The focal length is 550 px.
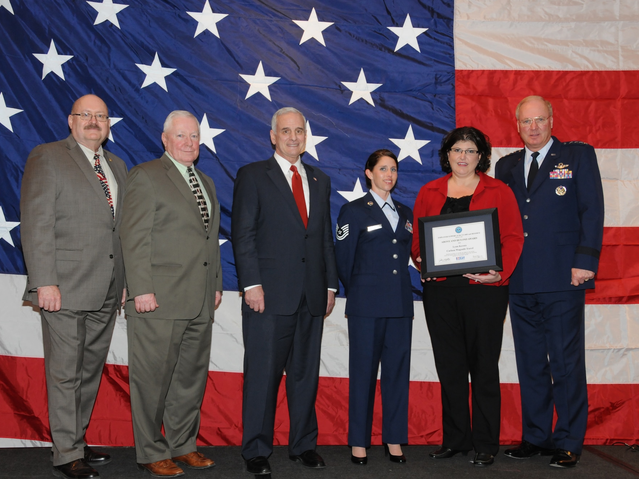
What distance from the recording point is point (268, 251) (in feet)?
9.66

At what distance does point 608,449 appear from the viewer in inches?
138

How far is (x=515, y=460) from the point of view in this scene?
3.18 metres

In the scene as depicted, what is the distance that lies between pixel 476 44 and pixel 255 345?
8.39ft

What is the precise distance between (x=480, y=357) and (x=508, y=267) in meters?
0.53

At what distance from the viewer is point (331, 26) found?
3.76 m

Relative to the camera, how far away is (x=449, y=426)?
3.17 metres

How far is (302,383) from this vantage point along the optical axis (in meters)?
3.04

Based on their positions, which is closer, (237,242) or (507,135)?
(237,242)

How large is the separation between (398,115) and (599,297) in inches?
71.6

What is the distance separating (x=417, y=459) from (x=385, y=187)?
62.9 inches

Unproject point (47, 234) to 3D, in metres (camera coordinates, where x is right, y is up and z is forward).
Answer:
(-1.37, 0.03, 2.72)

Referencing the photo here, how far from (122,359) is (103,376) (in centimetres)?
16

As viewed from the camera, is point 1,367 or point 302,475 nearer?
point 302,475

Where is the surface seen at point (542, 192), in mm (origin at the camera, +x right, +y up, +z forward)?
(1313, 277, 3265)

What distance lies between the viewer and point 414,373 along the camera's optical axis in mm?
3707

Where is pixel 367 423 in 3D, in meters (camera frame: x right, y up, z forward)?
(0.27, -1.04, 3.10)

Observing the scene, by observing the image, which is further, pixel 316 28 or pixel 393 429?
pixel 316 28

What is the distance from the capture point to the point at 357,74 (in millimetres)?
3761

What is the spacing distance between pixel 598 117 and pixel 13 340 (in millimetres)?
4147

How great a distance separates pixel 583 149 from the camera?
328 cm
